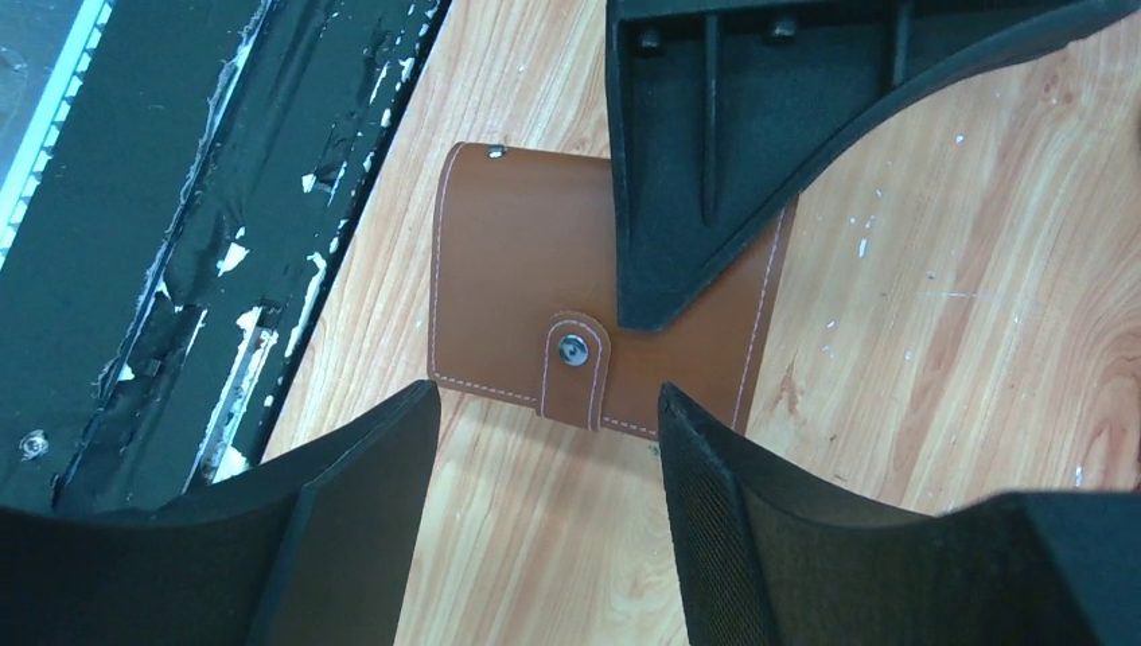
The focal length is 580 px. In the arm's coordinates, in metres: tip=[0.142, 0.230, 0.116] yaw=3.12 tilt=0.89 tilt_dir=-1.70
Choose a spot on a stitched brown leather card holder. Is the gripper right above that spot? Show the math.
Stitched brown leather card holder: pixel (533, 349)
Spot straight below the gripper: (534, 384)
Gap right in the picture ≈ -0.001 m
Gap up in the picture ≈ 0.011 m
Picture right, in the arm's axes = (cos(yaw), sin(yaw)) = (cos(3.12), sin(3.12)) = (-1.000, 0.022)
Picture up, in the arm's axes = (-sin(yaw), cos(yaw)) = (-0.022, -1.000)
Move = gap right · picture right + gap up · picture up = -0.001 · (-1.000, 0.022) + 0.011 · (-0.022, -1.000) = (0.001, -0.011) m
Goal = tip + move = (0.142, 0.230) + (0.001, -0.011) = (0.143, 0.219) m
Length of the move = √(0.001² + (-0.011)²) = 0.011 m
Lined up (within 0.02 m)? 0.011 < 0.02, so yes
